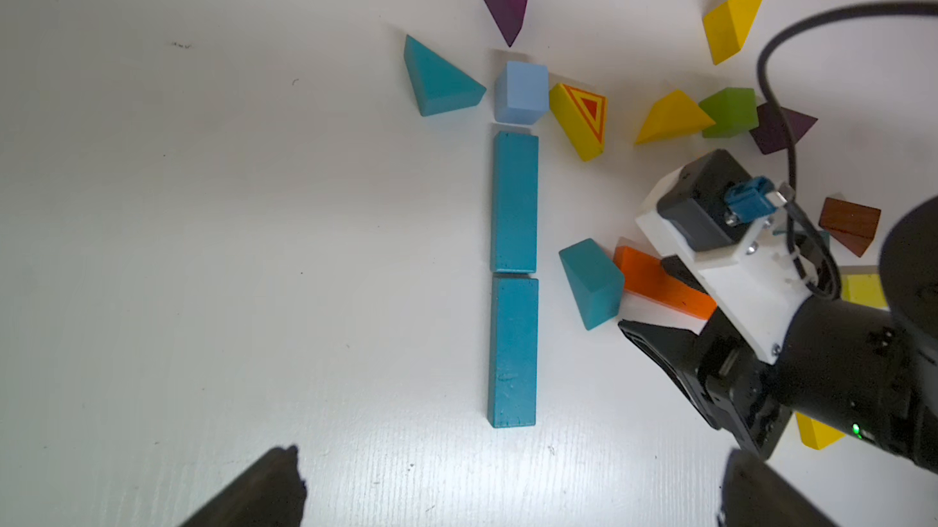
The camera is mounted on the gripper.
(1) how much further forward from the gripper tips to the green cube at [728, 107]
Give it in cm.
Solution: 27.9 cm.
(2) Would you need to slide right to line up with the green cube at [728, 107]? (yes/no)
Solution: Yes.
